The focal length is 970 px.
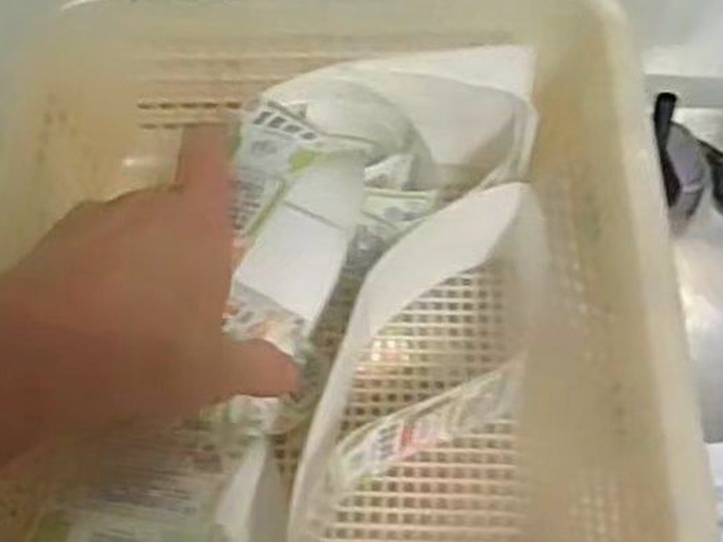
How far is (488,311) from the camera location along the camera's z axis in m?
0.452

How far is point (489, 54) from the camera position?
0.457 metres

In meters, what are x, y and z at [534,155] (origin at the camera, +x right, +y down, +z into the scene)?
(0.075, -0.049, 0.454)

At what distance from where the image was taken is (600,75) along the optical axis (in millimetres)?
421

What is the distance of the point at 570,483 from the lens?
0.364m

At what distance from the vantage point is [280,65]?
18.56 inches

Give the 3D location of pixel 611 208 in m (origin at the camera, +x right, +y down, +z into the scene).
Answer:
(0.093, -0.021, 0.385)

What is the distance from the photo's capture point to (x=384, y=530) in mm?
390

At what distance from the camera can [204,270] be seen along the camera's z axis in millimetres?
319

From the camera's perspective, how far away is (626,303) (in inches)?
14.09

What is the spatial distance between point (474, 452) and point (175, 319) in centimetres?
16.5

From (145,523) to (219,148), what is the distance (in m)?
0.155

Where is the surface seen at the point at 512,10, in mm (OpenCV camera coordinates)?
(63, -109, 447)

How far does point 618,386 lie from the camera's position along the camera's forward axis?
0.349 m
